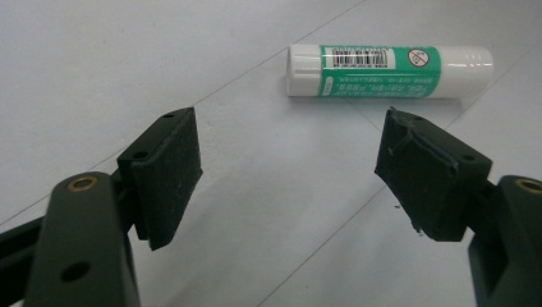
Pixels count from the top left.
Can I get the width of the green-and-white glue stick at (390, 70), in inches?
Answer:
Looks like 0.9 inches.
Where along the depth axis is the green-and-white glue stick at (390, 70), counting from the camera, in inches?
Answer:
Close to 5.1 inches.
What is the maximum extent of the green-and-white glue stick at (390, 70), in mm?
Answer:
Estimated 97 millimeters.
